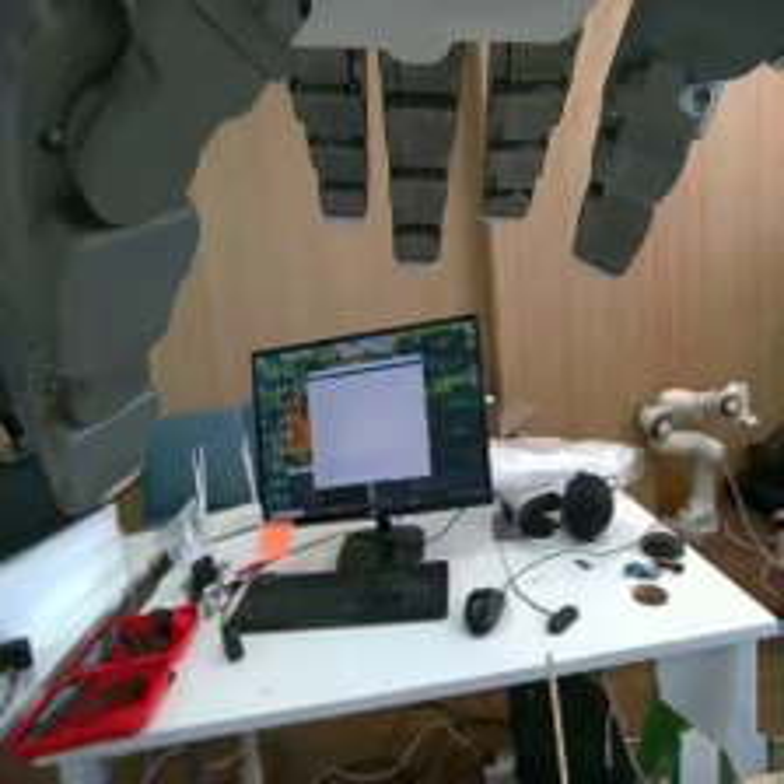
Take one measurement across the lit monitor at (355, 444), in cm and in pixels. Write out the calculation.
Actual size ≈ 52.3 cm
Endpoints: (261, 450), (485, 437)
Apparent size = √((485 − 261)² + (450 − 437)²) = 224 px
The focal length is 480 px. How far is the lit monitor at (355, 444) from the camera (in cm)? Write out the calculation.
Depth = focal length × actual size / apparent size = 480 × 52.3 / 224 = 112.1 cm
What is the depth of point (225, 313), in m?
2.759
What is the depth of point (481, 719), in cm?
171.3
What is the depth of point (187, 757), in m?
1.601
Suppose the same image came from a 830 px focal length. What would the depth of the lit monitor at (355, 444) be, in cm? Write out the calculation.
Depth = focal length × actual size / apparent size = 830 × 52.3 / 224 = 193.8 cm
